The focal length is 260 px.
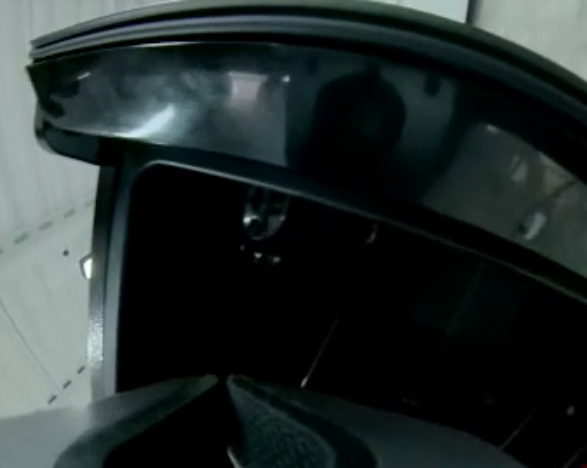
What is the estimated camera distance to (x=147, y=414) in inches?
2.43

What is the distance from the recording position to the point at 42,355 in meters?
1.604

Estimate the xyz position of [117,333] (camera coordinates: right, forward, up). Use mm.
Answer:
(-119, 147, -70)

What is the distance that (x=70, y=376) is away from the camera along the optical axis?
201.0 cm

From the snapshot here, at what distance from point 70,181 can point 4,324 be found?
131.9 centimetres

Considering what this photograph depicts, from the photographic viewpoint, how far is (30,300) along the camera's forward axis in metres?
1.421

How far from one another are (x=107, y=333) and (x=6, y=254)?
2.079 meters

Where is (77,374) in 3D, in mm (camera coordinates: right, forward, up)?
(-2420, 2125, -1671)

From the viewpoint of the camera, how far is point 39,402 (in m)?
1.568

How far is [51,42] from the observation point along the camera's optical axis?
6.2 centimetres

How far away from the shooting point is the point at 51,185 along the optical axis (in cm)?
144.7

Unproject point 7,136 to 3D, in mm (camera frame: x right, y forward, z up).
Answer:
(-1761, 1006, 687)

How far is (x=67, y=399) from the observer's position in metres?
1.866

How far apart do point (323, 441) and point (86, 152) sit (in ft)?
0.558

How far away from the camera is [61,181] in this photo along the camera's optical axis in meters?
1.539

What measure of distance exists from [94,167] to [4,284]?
48.74 inches

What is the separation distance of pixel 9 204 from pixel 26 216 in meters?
0.180
